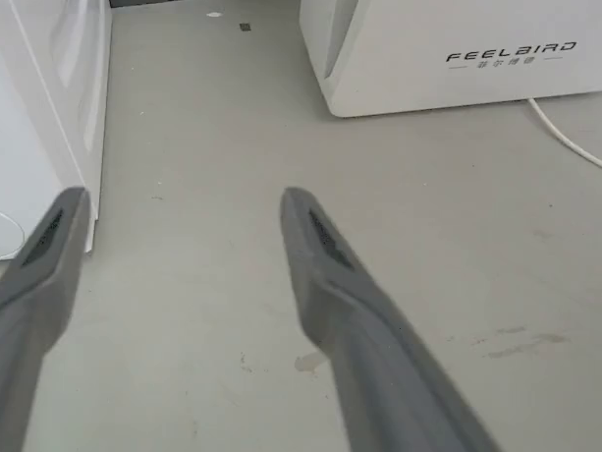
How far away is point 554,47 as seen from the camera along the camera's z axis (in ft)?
1.967

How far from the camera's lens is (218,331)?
48.9 cm

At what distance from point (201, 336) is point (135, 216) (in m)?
0.166

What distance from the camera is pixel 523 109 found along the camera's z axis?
0.692m

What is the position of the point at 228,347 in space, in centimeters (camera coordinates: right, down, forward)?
(-7.1, 11.8, 48.3)

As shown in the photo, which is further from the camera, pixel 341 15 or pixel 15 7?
pixel 341 15

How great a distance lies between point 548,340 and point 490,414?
9.8 cm

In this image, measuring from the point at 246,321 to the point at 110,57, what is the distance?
486mm

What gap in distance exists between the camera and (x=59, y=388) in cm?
43.6

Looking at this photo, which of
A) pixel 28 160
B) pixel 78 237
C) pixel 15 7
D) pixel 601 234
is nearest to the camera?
pixel 78 237

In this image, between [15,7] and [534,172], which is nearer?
[15,7]

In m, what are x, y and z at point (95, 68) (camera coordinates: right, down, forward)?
(-0.265, -0.207, 0.581)

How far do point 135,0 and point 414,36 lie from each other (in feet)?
1.696

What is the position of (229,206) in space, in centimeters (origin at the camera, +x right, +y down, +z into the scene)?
(-8.4, -2.2, 57.2)

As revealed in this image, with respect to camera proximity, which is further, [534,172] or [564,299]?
[534,172]

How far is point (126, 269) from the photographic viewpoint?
0.511 m

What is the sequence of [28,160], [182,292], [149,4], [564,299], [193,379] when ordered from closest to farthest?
[28,160] < [193,379] < [182,292] < [564,299] < [149,4]

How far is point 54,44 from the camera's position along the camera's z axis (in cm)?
39.0

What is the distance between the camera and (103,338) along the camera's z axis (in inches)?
18.45

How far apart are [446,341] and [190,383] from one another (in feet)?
0.801

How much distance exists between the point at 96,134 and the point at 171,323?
253 millimetres

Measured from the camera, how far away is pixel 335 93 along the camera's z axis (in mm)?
608

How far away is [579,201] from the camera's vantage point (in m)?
0.618
